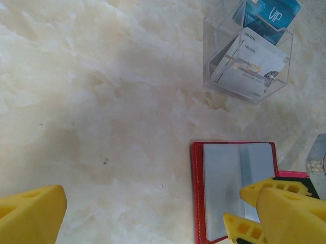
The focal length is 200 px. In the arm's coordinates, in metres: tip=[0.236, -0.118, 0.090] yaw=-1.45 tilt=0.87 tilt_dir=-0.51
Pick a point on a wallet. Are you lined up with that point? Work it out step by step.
Wallet: at (224, 177)
Spot straight below the gripper: (104, 184)
Error right in the picture ≈ 0.130 m
Error up in the picture ≈ 0.002 m
Picture right, in the arm's axes = (cos(yaw), sin(yaw)) = (cos(-1.45), sin(-1.45)) = (0.121, -0.993)
Picture up, in the arm's axes = (-sin(yaw), cos(yaw)) = (0.993, 0.121)
Move = error right × picture right + error up × picture up = 0.130 × (0.121, -0.993) + 0.002 × (0.993, 0.121) = (0.018, -0.129) m
Goal = tip + move = (0.236, -0.118) + (0.018, -0.129) = (0.254, -0.247) m
Distance to move = √(0.018² + (-0.129)²) = 0.130 m
Lined up (within 0.02 m)? 0.130 ≥ 0.02, so no
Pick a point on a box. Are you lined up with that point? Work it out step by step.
Box: at (214, 77)
Spot straight below the gripper: (104, 184)
Error right in the picture ≈ 0.117 m
Error up in the picture ≈ 0.116 m
Picture right, in the arm's axes = (cos(yaw), sin(yaw)) = (cos(-1.45), sin(-1.45)) = (0.121, -0.993)
Picture up, in the arm's axes = (-sin(yaw), cos(yaw)) = (0.993, 0.121)
Move = error right × picture right + error up × picture up = 0.117 × (0.121, -0.993) + 0.116 × (0.993, 0.121) = (0.129, -0.102) m
Goal = tip + move = (0.236, -0.118) + (0.129, -0.102) = (0.365, -0.220) m
Distance to move = √(0.129² + (-0.102)²) = 0.164 m
Lined up (within 0.02 m)? 0.164 ≥ 0.02, so no
